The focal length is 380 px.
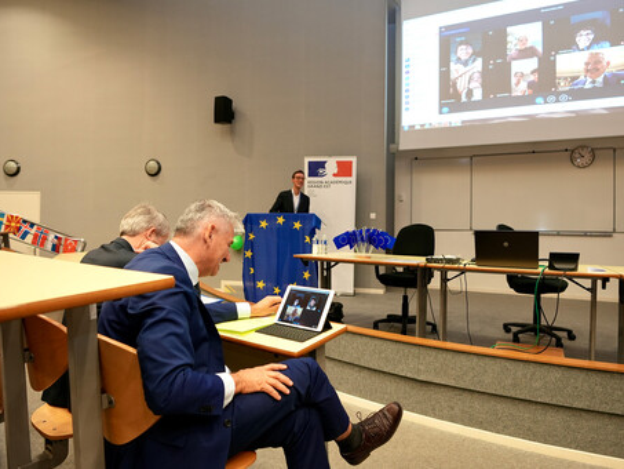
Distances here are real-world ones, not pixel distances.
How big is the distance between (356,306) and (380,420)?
117 inches

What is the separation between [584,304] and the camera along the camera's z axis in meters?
4.47

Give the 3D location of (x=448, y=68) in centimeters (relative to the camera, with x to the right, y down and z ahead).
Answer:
(181, -220, 493)

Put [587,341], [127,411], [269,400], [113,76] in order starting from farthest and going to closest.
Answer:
1. [113,76]
2. [587,341]
3. [269,400]
4. [127,411]

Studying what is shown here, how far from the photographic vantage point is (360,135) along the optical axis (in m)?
5.64

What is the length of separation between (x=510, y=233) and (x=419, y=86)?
10.9 ft

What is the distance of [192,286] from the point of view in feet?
4.12

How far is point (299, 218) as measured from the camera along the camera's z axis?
4027 mm

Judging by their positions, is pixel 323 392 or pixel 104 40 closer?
pixel 323 392

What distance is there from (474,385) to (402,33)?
4.77m

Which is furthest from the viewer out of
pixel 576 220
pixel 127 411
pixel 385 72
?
pixel 385 72

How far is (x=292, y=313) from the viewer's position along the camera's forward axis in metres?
1.61

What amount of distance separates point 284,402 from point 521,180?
4916 mm

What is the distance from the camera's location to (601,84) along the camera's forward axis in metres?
4.10

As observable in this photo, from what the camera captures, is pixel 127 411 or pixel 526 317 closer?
pixel 127 411

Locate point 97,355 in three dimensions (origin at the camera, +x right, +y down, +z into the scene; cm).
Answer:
(-51, 29, 95)

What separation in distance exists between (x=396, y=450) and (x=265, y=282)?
2.45m

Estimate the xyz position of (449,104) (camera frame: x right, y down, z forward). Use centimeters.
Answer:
(185, -174, 497)

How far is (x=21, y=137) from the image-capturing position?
7321 millimetres

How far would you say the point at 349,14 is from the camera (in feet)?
18.6

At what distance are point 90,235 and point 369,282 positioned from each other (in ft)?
16.6

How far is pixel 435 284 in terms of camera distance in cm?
552

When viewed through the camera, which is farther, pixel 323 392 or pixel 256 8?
pixel 256 8
